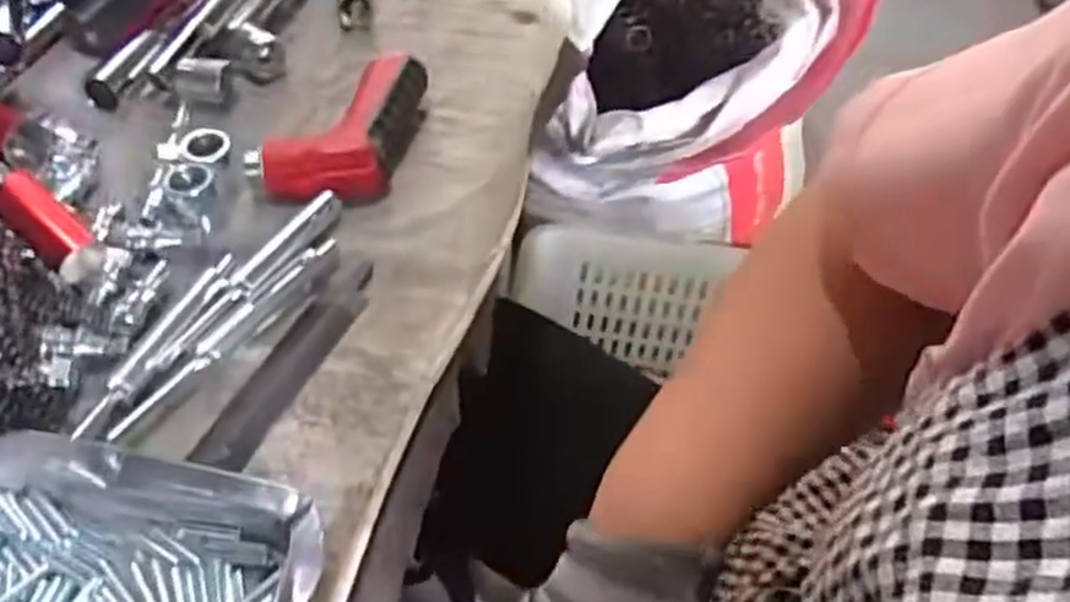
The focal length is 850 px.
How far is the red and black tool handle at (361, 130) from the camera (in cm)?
53.8
